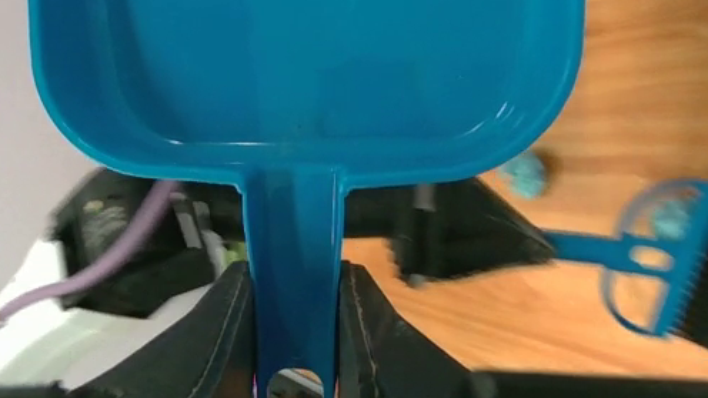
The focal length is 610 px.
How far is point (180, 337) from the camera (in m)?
0.095
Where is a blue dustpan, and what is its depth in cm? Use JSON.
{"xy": [307, 16], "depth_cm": 13.9}
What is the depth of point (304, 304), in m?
0.128
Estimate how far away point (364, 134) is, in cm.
14.0
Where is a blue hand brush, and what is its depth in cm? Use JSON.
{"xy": [707, 250], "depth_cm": 37.4}
